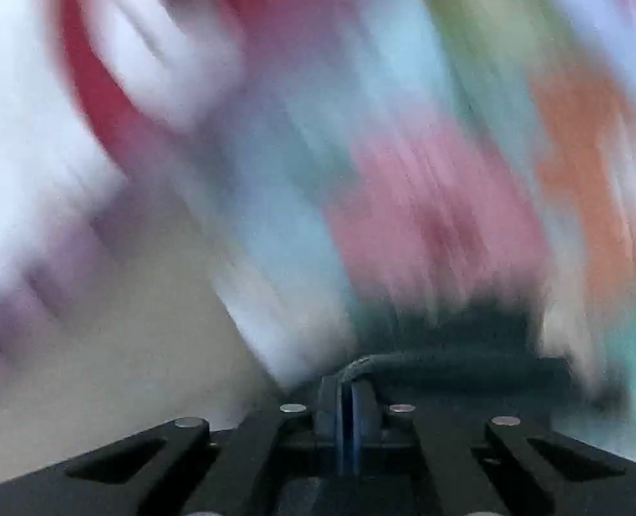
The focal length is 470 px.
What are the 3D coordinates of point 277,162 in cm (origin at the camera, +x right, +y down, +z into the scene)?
(-2.3, -5.4, 27.0)

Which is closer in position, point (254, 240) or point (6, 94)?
point (6, 94)

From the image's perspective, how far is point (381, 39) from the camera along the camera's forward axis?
0.254 metres

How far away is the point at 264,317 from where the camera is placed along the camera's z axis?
1.025ft

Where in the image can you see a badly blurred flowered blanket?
(573, 157)

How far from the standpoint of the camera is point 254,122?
0.842 ft

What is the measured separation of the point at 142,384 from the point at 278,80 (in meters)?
0.232

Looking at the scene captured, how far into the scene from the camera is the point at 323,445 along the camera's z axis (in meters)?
0.089

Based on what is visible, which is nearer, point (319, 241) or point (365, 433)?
point (365, 433)

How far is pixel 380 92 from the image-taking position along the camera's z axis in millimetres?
261

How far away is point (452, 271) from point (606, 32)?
16.9 cm

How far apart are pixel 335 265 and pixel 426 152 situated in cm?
8.9

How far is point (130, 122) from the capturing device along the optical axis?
0.785 feet

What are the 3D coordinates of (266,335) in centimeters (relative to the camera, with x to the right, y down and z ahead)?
(-3.5, 5.1, 31.8)

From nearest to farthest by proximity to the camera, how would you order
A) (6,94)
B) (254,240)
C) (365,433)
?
(365,433), (6,94), (254,240)

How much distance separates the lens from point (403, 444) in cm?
8.8

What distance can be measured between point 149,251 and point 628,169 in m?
0.283

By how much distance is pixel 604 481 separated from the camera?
0.059m
